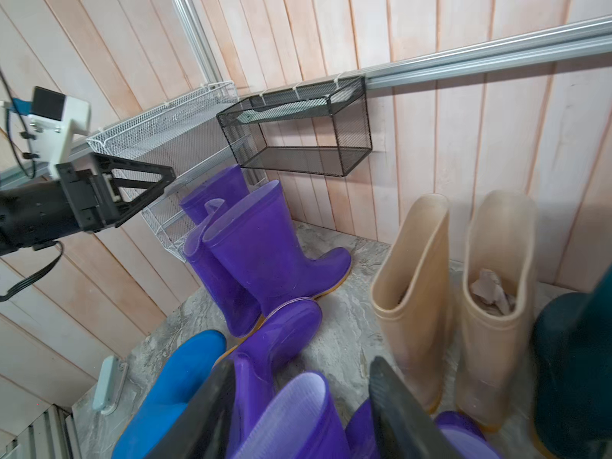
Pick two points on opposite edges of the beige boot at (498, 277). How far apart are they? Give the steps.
Real size ~ 29.0 cm
Opposite edges: (489, 429), (504, 191)
Apparent size = sqrt((504 - 489)**2 + (429 - 191)**2) = 238 px
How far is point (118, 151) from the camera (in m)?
0.508
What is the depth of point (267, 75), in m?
0.654
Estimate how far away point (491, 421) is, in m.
0.329
